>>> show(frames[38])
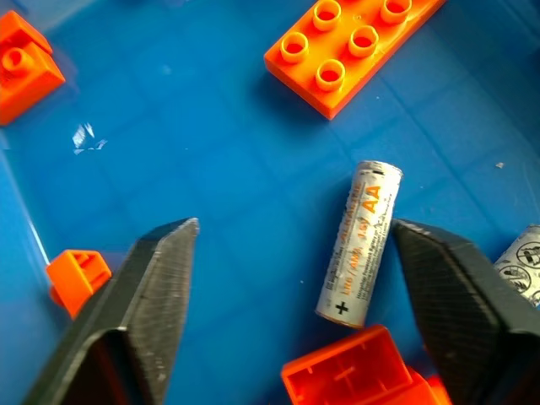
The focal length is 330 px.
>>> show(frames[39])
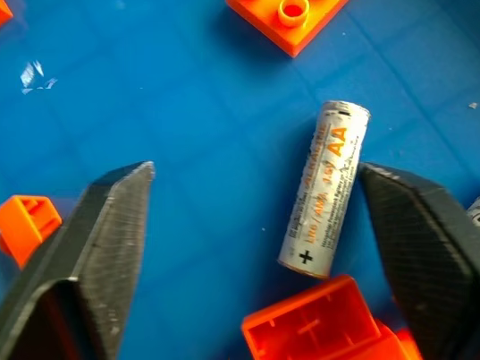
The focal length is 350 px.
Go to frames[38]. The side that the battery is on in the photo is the right.
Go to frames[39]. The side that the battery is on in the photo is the right.
